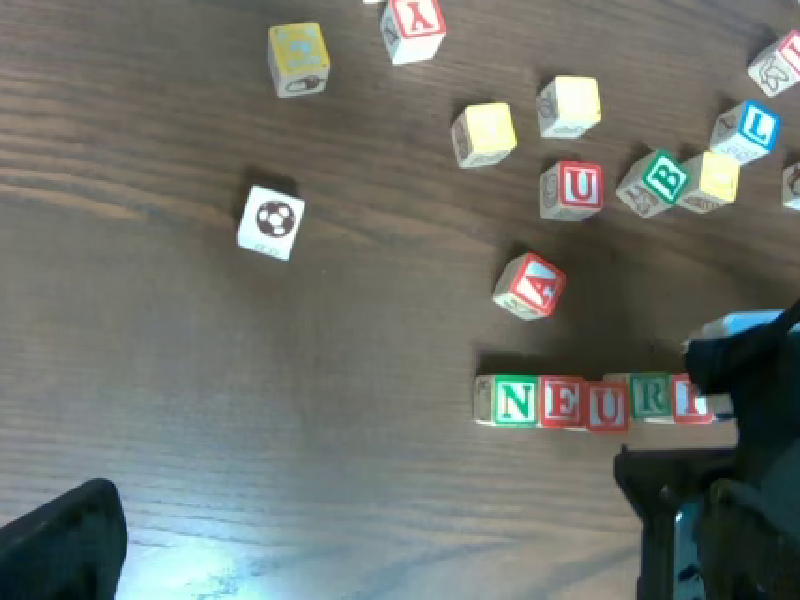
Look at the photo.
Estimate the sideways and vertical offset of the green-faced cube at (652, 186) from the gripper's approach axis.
16.4 centimeters right, 3.7 centimeters down

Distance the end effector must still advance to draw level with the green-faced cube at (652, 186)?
32.5 centimeters

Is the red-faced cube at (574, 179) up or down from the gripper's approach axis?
down

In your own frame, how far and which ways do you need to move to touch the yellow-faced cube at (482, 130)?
4.8 centimeters right, 0.1 centimeters up, 31.5 centimeters forward

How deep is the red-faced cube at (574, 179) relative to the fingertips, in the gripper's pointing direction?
31.3 centimeters

